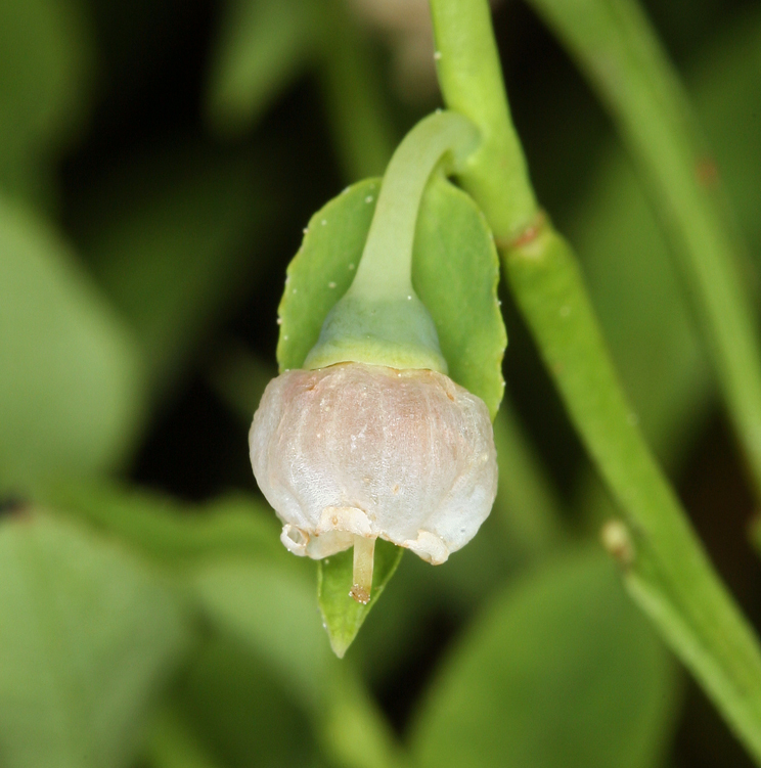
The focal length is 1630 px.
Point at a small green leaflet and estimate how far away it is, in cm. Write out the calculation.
Pixel: (449, 306)
Edges: (343, 653), (437, 175)
Size in the image = √((437 − 343)² + (653 − 175)²) = 487 px
Real size ≈ 1.1 cm
Depth = focal length × real size / size in the image = 1630 × 1.1 / 487 = 3.7 cm
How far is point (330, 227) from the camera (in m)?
0.037
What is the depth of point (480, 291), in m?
0.036
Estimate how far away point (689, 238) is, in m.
0.051
